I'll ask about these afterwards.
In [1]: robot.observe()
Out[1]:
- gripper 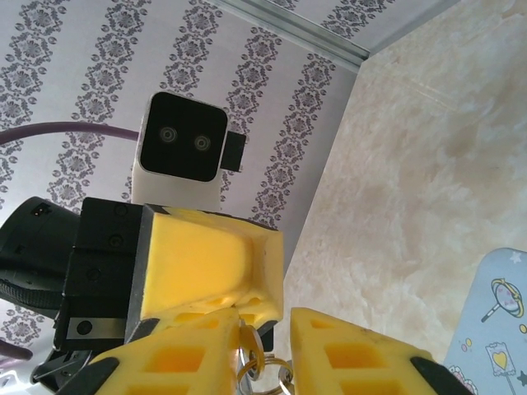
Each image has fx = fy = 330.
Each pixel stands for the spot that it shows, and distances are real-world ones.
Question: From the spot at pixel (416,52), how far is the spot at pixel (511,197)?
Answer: Roughly 0.308 m in a straight line.

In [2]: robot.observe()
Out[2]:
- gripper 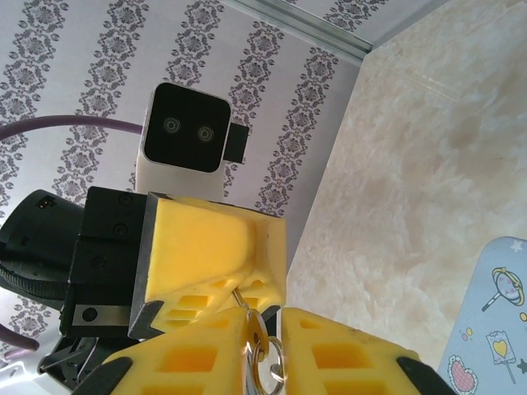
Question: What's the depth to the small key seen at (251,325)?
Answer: The camera is 0.087 m from the small key seen at (251,325).

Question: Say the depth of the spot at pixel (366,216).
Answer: Looks like 0.459 m.

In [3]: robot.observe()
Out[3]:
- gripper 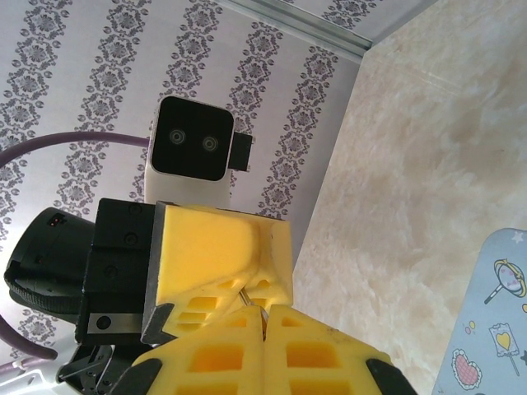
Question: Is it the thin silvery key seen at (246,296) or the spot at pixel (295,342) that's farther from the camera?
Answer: The thin silvery key seen at (246,296).

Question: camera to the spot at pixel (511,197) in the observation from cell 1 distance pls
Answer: 0.261 m or so.

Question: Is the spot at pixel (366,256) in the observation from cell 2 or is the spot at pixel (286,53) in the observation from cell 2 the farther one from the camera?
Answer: Looks like the spot at pixel (286,53) in the observation from cell 2.

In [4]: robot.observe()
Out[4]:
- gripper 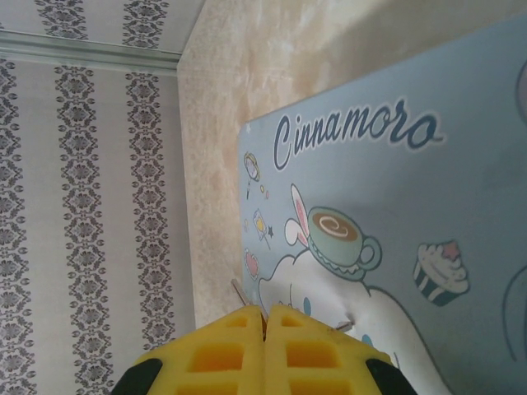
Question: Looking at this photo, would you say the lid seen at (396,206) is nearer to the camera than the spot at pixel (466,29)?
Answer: yes

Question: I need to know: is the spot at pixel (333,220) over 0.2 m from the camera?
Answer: no

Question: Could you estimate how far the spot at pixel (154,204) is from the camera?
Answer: 0.720 m from the camera.

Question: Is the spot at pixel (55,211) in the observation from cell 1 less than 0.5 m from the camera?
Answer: yes

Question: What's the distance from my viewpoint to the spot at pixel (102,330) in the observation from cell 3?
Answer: Approximately 0.149 m.

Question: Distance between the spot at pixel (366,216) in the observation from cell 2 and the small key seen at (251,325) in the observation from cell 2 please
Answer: Roughly 0.402 m.

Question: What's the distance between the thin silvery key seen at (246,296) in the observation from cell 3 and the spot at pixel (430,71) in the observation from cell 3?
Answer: It comes to 0.431 m.

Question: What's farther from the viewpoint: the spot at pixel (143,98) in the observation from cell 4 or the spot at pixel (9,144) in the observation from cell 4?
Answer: Farther: the spot at pixel (143,98) in the observation from cell 4

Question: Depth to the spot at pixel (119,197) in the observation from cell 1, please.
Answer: The spot at pixel (119,197) in the observation from cell 1 sits about 0.658 m away.

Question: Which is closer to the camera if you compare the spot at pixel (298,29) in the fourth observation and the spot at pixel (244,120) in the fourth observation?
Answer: That's the spot at pixel (298,29) in the fourth observation.

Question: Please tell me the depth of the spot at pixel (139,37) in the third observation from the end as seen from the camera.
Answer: Looks like 0.631 m.

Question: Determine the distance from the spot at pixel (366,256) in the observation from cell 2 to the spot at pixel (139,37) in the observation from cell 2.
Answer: Approximately 0.586 m.

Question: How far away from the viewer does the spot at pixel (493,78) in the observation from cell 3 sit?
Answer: The depth is 0.310 m.

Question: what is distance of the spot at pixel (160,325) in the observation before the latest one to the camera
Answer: About 0.114 m from the camera.

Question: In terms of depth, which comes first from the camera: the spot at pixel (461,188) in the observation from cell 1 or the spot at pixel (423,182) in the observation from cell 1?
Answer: The spot at pixel (461,188) in the observation from cell 1 is in front.

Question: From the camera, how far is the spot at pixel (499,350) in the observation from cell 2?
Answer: Around 0.157 m.

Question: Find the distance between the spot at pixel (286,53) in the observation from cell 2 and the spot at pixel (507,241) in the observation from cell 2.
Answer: Around 0.624 m.

